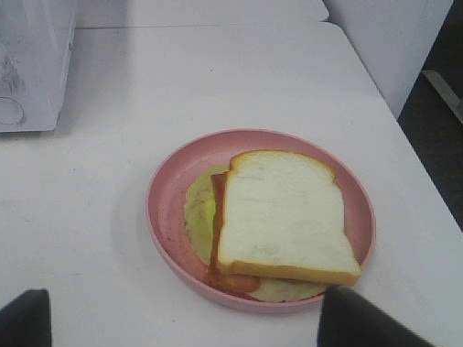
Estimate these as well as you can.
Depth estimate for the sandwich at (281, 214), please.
0.385 m.

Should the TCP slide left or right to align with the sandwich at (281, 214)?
Right.

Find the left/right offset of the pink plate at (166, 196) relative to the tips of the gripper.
Left: 0.012 m.

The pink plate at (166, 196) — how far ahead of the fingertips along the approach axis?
0.324 m.

